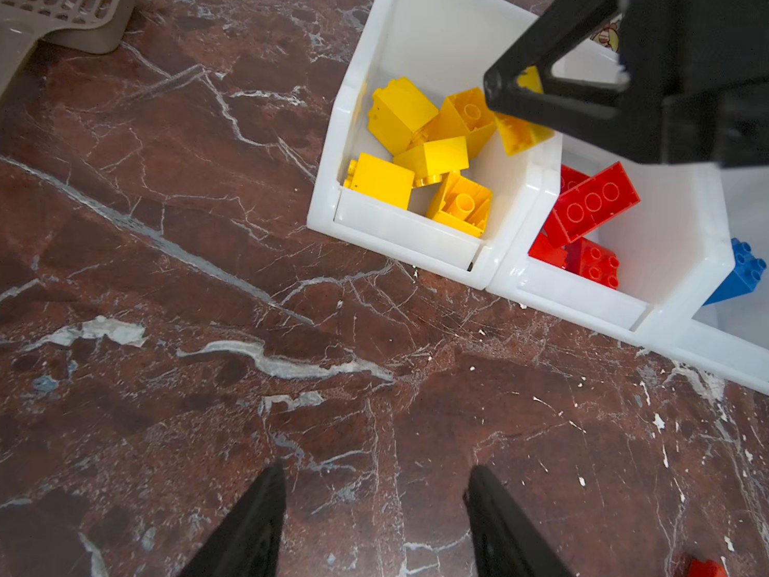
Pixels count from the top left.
<question>Which way, right or left in the image, would the yellow brick @ (434,158) be shoved if the blue plastic brick @ (741,281) were pushed straight into it?
A. right B. left</question>
<answer>B.</answer>
<question>In the camera's image, would moving the yellow brick @ (434,158) straight to the right head it toward the blue plastic brick @ (741,281)?
A. no B. yes</question>
<answer>B.</answer>
<question>In top-left-origin pixel coordinates, would checking whether the y of the yellow brick @ (434,158) is below the y of the blue plastic brick @ (741,281) numerically return true?
A. no B. yes</question>
<answer>B.</answer>
<question>Viewed upside down, would the yellow brick @ (434,158) look higher in the photo than the blue plastic brick @ (741,281)?
A. yes B. no</question>
<answer>B.</answer>
